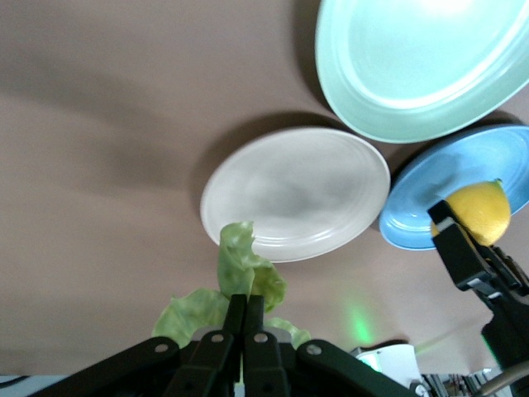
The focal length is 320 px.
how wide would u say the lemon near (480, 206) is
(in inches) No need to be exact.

approx. 2 inches

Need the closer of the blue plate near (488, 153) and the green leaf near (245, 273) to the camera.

the green leaf

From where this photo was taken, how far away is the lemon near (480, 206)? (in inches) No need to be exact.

approx. 12 inches

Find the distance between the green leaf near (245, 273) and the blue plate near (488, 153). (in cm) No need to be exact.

approx. 31 centimeters

